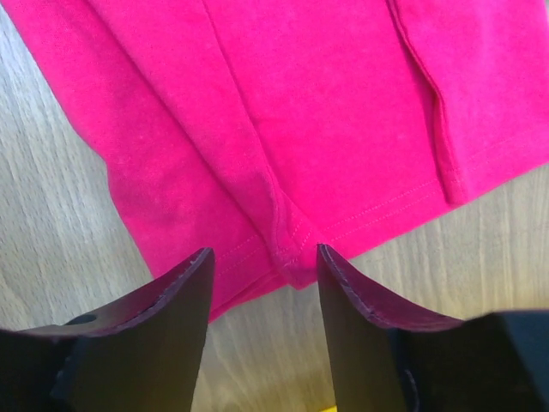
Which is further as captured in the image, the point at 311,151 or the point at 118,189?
the point at 311,151

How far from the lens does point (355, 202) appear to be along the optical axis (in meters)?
0.188

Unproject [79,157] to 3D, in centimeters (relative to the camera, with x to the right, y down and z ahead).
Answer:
(-9.4, -2.4, 16.1)

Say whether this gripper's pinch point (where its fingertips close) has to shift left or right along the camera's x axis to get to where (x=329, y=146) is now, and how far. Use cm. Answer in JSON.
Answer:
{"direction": "right", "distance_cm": 3.4}

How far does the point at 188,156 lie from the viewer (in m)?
0.161

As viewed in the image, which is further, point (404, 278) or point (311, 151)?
point (404, 278)

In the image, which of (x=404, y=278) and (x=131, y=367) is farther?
(x=404, y=278)

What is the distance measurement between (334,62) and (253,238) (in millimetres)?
100

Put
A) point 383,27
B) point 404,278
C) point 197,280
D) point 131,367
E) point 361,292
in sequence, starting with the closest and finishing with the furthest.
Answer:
point 131,367 → point 361,292 → point 197,280 → point 383,27 → point 404,278

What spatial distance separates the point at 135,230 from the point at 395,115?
0.485ft

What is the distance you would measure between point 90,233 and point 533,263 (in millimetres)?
269

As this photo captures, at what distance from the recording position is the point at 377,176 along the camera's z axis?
18.8 cm

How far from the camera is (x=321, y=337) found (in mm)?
200

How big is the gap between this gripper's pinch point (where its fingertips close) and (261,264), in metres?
0.030

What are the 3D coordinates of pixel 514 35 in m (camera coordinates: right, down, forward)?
(0.132, -0.096, 0.186)

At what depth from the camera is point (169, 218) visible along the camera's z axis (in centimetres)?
16.3

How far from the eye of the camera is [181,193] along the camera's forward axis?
0.162 metres

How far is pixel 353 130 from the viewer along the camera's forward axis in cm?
18.2

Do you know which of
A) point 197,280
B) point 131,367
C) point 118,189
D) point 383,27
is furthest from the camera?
point 383,27

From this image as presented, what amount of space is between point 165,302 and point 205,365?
0.122 m

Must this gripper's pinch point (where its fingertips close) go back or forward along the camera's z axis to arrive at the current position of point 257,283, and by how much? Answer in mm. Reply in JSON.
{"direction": "forward", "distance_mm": 30}

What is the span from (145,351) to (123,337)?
0.038 ft

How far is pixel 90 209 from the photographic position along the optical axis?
16.6 cm

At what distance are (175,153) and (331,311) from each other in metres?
0.101

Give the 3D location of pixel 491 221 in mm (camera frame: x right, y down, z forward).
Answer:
(135, 8, 210)

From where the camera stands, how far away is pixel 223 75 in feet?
0.526

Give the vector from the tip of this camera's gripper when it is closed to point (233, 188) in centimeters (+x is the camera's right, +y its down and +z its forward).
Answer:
(-1.5, -2.9, 1.5)
